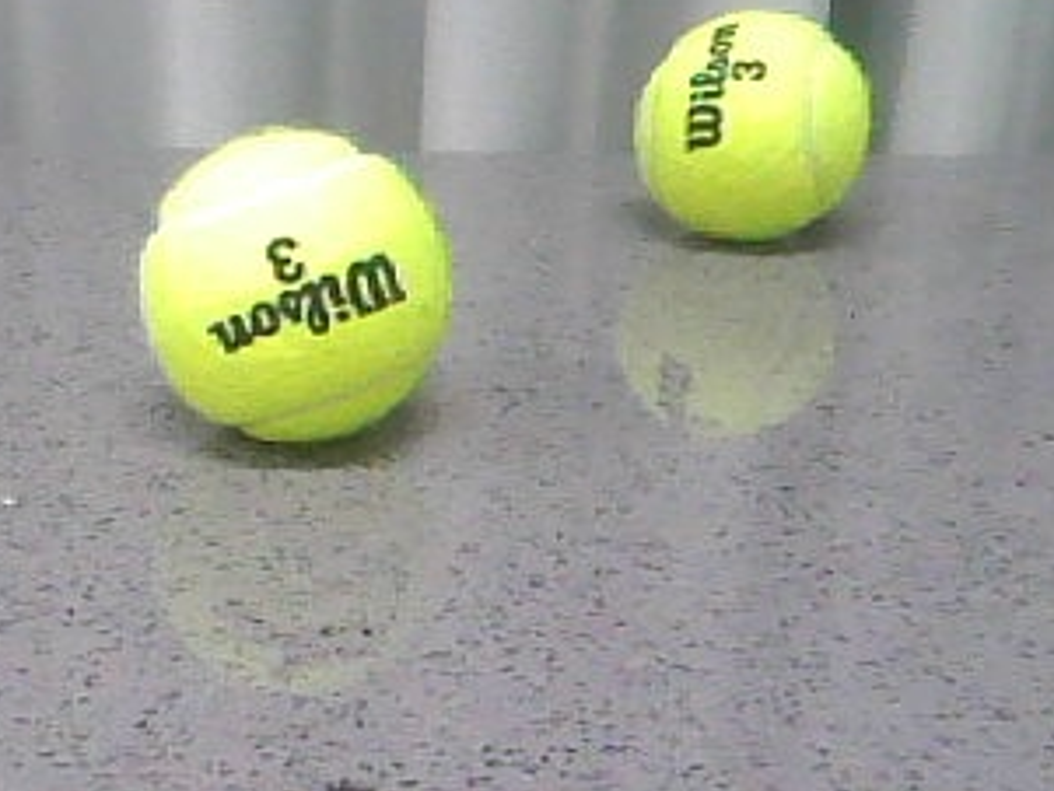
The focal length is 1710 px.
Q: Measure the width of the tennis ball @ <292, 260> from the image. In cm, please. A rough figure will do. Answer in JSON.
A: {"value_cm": 7}
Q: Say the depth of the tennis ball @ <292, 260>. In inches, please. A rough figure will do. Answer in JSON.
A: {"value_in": 14}
